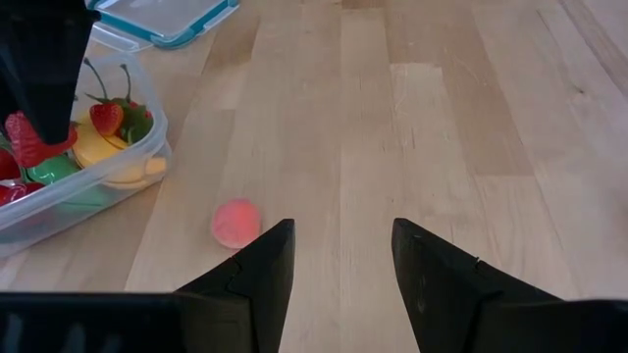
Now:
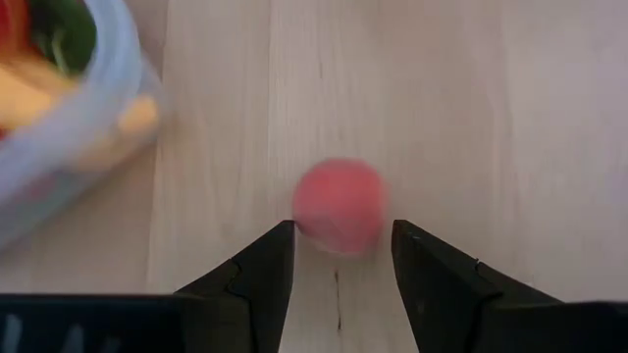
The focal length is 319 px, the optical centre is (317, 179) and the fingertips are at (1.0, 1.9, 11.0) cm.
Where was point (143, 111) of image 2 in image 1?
[159, 164]
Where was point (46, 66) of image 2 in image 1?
[122, 142]
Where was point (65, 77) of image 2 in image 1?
[129, 146]
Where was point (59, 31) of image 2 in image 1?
[131, 128]
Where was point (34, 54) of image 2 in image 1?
[118, 137]
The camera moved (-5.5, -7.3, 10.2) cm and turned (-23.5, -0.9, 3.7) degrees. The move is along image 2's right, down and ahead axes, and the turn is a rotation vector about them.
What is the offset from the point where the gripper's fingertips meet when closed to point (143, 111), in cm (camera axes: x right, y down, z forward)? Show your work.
Same point in image 1: (159, 164)
Lens distortion: small
Without the rotation = (159, 164) rotated by (23.5, 0.9, -3.7) degrees = (144, 35)
Shift in y = 35 − 111 = -76 px
Pixels from centre = 35 − 179 = -144 px
Depth = (focal length × move down − pixels from centre × move ahead) / shift = (319 × (-7.3) − (-144) × 10.2) / (-76) = (-2328.7 − (-1468.8)) / (-76) = -859.9 / (-76) = 11.3 cm
Right of the camera = (x − centre x) × depth / focal length = (143 − 317) × 11.3 / 319 = -6.2 cm
Down from the camera = (y − centre y) × depth / focal length = (111 − 179) × 11.3 / 319 = -2.4 cm
From the fingertips = (right, down, depth) − fingertips = (-6.2, -2.4, 11.3) − (1.0, 1.9, 11.0) = (-7.2, -4.3, 0.3) cm
Is that point where the fingertips would close? no
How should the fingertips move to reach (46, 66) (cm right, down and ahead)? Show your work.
Same point in image 1: (122, 142)
Lens distortion: small
Without the rotation = (122, 142) rotated by (23.5, 0.9, -3.7) degrees = (96, 11)
Shift in y = 11 − 66 = -55 px
Pixels from centre = 11 − 179 = -168 px
Depth = (focal length × move down − pixels from centre × move ahead) / shift = (319 × (-7.3) − (-168) × 10.2) / (-55) = (-2328.7 − (-1713.6)) / (-55) = -615.1 / (-55) = 11.2 cm
Right of the camera = (x − centre x) × depth / focal length = (46 − 317) × 11.2 / 319 = -9.5 cm
Down from the camera = (y − centre y) × depth / focal length = (66 − 179) × 11.2 / 319 = -4.0 cm
From the fingertips = (right, down, depth) − fingertips = (-9.5, -4.0, 11.2) − (1.0, 1.9, 11.0) = (-10.5, -5.9, 0.2) cm
Is that point where the fingertips would close? no
